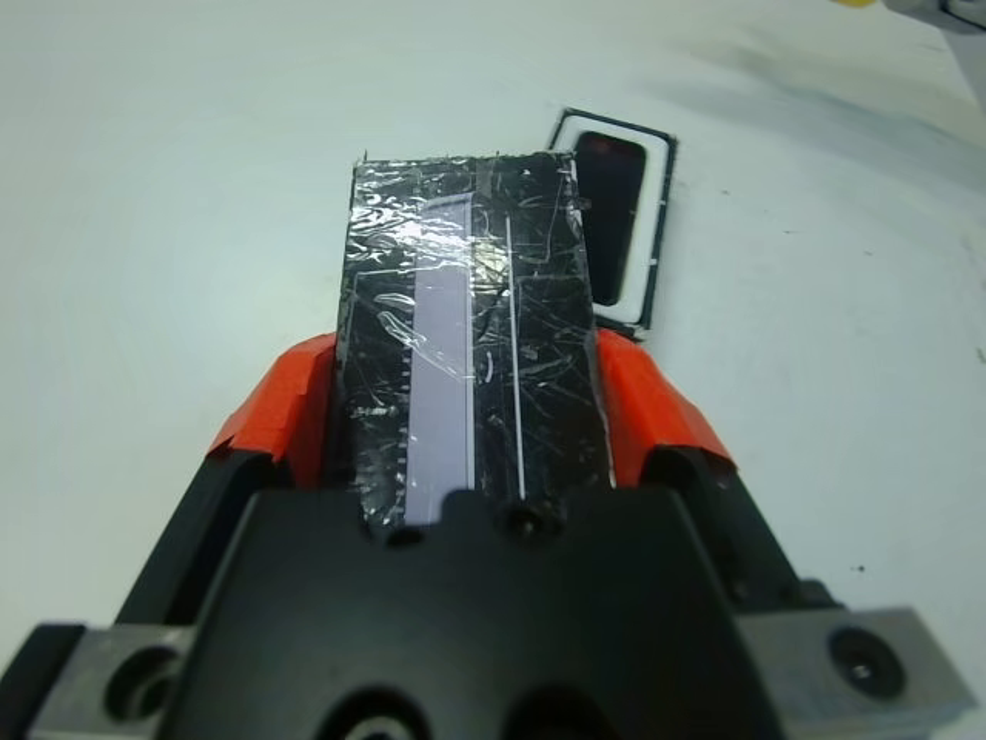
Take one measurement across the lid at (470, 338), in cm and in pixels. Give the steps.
Real size ≈ 6.2 cm
Edges: (337, 354), (593, 325)
Apparent size = √((593 - 337)² + (354 - 325)²) = 258 px
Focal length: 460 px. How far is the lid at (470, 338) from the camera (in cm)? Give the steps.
Distance = focal length × real size / apparent size = 460 × 6.2 / 258 = 11.1 cm
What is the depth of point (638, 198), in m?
0.174
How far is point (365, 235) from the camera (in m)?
0.127
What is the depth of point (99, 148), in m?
0.204
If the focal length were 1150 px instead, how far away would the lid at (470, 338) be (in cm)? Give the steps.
Distance = focal length × real size / apparent size = 1150 × 6.2 / 258 = 27.6 cm
